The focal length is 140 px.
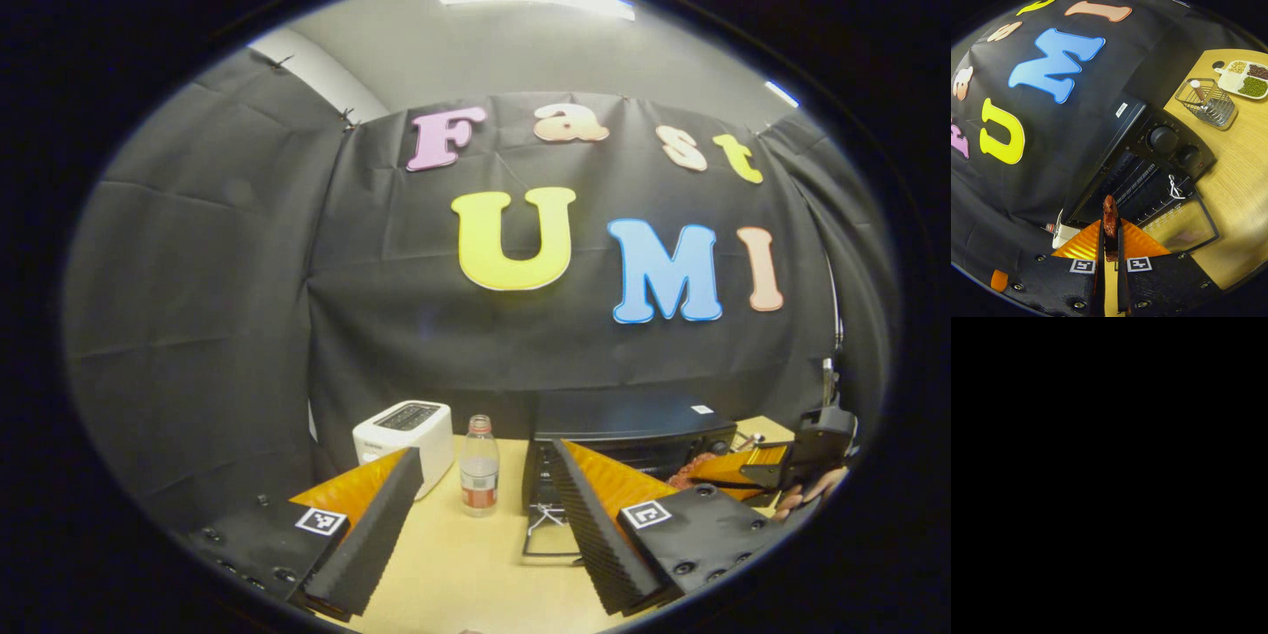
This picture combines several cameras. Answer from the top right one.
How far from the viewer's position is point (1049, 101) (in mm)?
458

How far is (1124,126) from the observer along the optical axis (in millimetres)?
177

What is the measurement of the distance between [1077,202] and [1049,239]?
0.80 meters

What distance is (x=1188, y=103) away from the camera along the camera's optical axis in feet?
0.77

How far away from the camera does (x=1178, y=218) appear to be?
22.1 cm

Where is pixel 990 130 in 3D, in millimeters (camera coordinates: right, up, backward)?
(-577, 159, -492)

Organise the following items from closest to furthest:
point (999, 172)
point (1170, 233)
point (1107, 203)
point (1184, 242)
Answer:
point (1107, 203) → point (1184, 242) → point (1170, 233) → point (999, 172)

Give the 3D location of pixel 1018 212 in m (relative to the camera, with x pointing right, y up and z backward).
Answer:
(-0.601, -0.399, -0.724)

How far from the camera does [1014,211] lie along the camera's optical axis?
0.72 m

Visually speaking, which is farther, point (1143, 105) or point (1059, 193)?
point (1059, 193)

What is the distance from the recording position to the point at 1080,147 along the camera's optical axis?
564 millimetres

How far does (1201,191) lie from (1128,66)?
18.99 inches

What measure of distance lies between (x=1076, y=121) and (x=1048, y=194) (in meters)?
0.46

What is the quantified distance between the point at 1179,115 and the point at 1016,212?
1.05 meters

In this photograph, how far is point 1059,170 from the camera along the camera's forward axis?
2.049 feet

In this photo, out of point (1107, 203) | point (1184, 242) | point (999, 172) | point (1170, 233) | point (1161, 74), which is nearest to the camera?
point (1107, 203)

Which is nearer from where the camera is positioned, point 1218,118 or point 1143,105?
point 1143,105

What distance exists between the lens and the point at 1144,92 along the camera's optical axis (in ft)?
1.45

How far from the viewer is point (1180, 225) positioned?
207mm

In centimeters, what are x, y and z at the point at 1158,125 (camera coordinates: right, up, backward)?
(6.2, 4.8, -16.7)

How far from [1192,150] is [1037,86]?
1.804ft

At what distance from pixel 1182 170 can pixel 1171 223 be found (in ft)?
0.39

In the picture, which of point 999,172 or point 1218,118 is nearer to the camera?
point 1218,118
